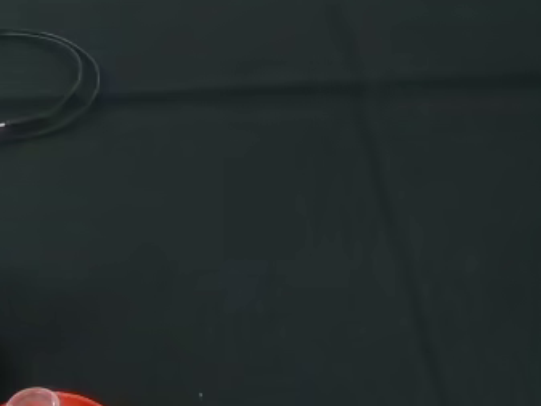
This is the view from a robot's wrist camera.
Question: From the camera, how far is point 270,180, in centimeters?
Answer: 71.9 cm

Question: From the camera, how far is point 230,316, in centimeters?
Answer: 62.9 cm

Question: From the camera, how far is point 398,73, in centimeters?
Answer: 81.8 cm

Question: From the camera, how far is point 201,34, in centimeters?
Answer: 84.8 cm

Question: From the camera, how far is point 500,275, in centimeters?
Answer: 66.6 cm

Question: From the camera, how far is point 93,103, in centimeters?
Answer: 77.5 cm

